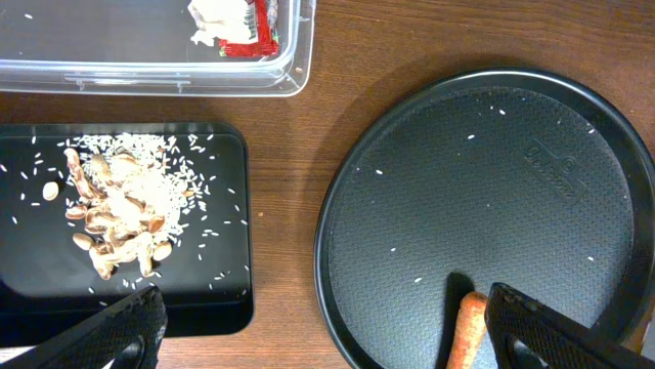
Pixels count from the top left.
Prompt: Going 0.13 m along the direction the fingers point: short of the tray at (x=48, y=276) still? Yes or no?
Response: yes

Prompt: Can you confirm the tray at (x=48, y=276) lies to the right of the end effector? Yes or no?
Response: no

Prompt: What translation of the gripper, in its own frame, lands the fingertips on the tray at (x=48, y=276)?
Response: 0.262 m to the left / 0.140 m down / 0.168 m forward

